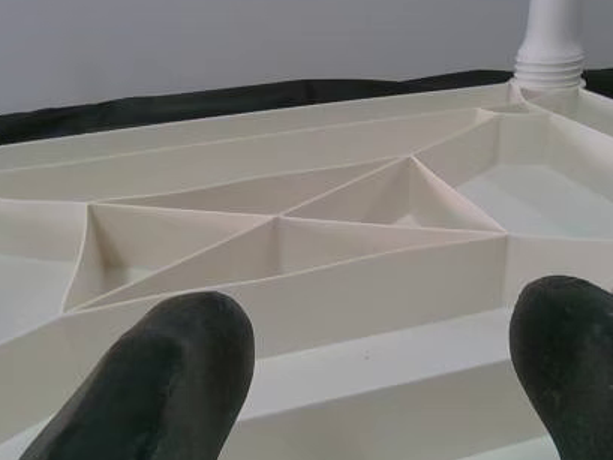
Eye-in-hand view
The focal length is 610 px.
depth check: the spot at (423, 213) beyond the spot at (510, 168)?

No.

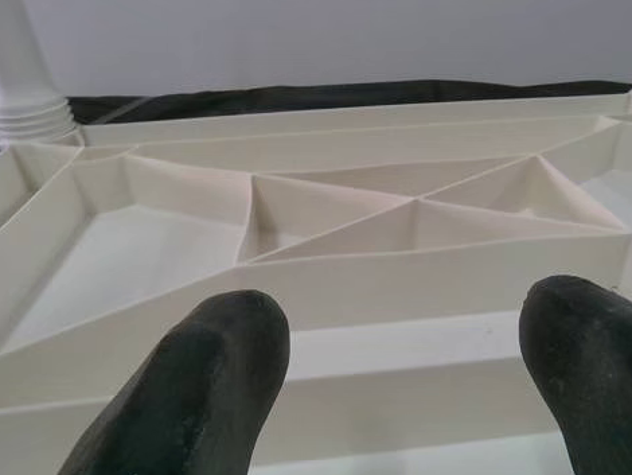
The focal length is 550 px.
depth check: the spot at (159, 276) beyond the spot at (199, 155)?

No.

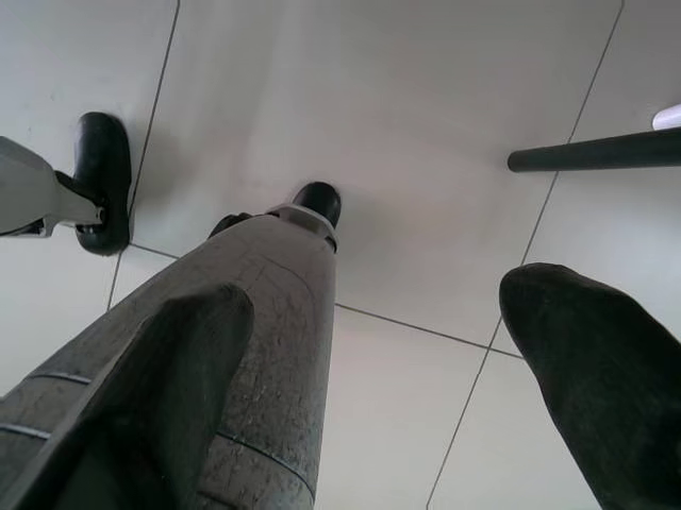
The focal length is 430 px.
depth check: the spot at (382, 124) beyond the spot at (241, 316)?

Yes.

